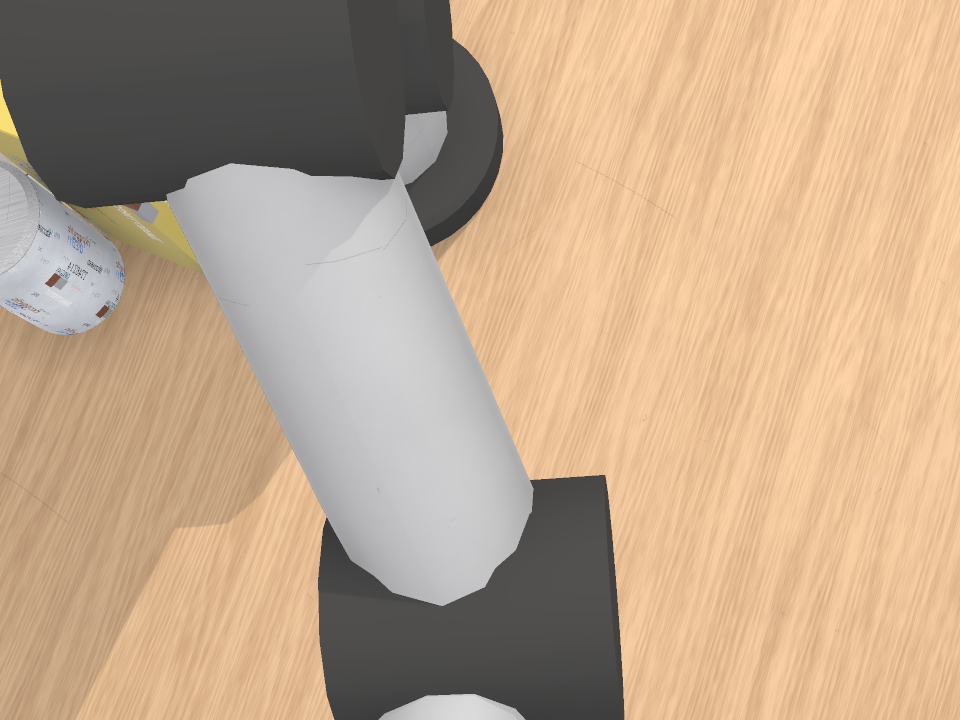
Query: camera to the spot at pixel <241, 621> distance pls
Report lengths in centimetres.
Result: 74.3 cm, roughly.
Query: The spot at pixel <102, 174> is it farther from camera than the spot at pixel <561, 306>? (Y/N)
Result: N.
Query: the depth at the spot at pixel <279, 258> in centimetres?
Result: I'd estimate 44.7 cm.
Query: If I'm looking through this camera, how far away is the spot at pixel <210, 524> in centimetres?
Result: Close to 75.7 cm.
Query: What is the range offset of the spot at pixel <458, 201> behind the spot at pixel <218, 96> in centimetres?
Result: It's 33.2 cm deeper.
